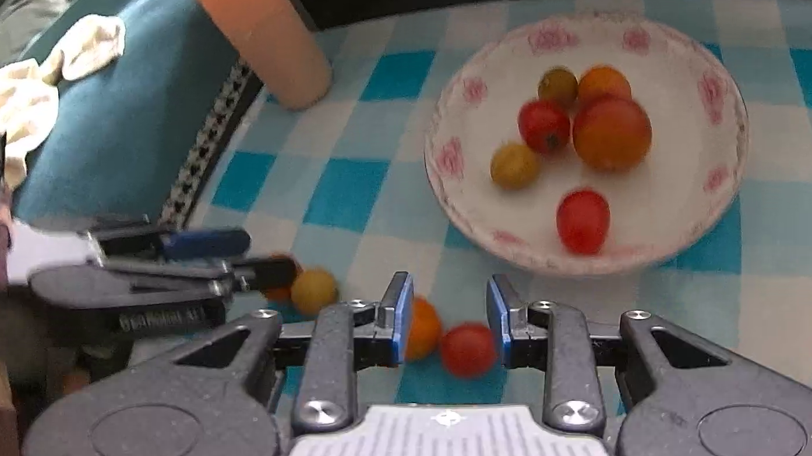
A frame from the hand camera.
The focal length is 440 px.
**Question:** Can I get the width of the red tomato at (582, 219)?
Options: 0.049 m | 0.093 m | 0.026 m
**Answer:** 0.026 m

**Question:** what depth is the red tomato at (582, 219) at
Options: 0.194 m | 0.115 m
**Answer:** 0.194 m

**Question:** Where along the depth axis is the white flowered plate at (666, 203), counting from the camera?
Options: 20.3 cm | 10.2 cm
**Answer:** 20.3 cm

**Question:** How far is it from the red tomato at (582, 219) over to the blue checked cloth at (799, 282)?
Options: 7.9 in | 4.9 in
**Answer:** 4.9 in

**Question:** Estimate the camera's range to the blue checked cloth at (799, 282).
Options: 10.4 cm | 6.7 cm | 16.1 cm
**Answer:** 16.1 cm

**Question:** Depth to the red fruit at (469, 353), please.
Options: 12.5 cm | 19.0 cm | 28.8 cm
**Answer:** 19.0 cm

